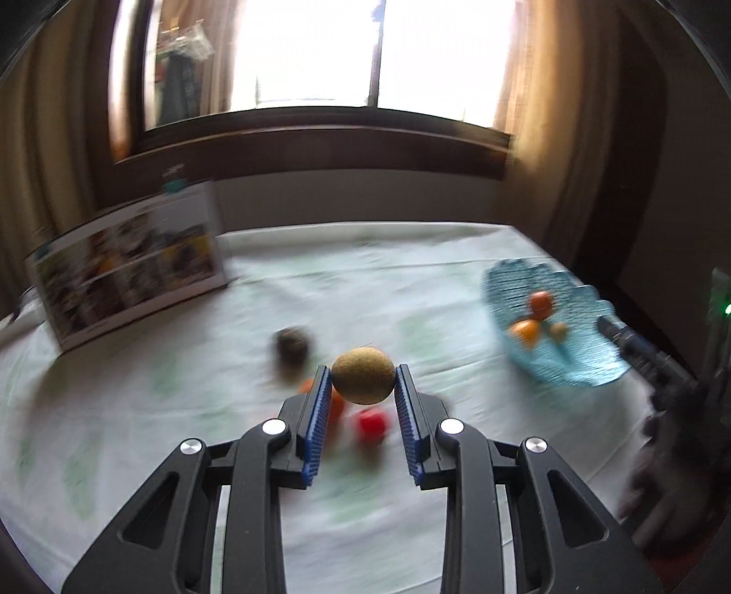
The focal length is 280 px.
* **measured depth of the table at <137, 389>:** 8.2 inches
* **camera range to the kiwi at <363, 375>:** 4.4 inches
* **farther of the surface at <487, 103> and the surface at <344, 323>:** the surface at <487, 103>
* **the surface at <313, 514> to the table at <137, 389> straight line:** 8.3 inches
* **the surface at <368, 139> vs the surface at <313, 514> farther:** the surface at <368, 139>
